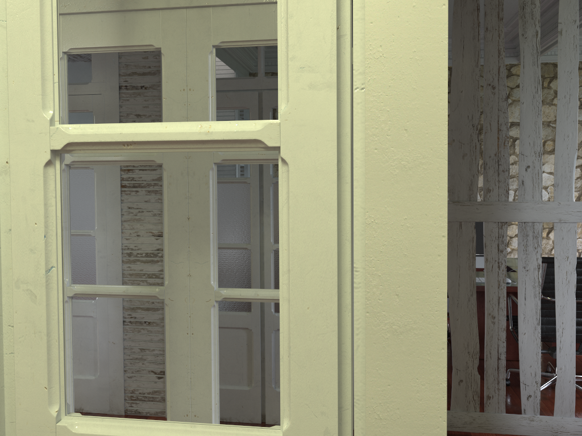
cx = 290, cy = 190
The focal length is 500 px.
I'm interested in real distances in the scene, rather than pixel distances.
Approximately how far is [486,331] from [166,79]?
2383mm

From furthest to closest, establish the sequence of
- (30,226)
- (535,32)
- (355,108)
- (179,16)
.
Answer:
(535,32) > (179,16) > (30,226) > (355,108)

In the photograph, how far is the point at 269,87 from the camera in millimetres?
3075

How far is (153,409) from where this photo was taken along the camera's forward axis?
3.26m

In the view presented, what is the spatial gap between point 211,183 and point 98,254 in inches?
78.8

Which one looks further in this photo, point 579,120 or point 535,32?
point 579,120

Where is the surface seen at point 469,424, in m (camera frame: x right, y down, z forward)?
(1.06, 1.40, 2.98)

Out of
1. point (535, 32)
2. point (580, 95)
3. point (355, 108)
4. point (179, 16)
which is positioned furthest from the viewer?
point (580, 95)

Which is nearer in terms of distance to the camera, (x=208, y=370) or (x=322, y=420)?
(x=322, y=420)

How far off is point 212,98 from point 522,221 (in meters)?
2.12

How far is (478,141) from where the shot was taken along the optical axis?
294 centimetres

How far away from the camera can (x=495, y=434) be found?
300 cm

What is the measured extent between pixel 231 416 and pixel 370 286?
9.50 ft

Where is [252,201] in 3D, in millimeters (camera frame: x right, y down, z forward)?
(-237, 70, 3109)

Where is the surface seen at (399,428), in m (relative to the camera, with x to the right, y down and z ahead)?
(0.14, 0.30, 0.63)

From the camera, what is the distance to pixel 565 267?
2890 mm

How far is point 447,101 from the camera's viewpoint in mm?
613

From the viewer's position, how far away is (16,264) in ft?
2.44

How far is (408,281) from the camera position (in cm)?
63

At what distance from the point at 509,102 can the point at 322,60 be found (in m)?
5.56

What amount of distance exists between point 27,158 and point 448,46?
551 cm

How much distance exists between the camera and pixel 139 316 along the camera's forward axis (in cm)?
324

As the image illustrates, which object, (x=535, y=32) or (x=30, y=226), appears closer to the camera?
(x=30, y=226)
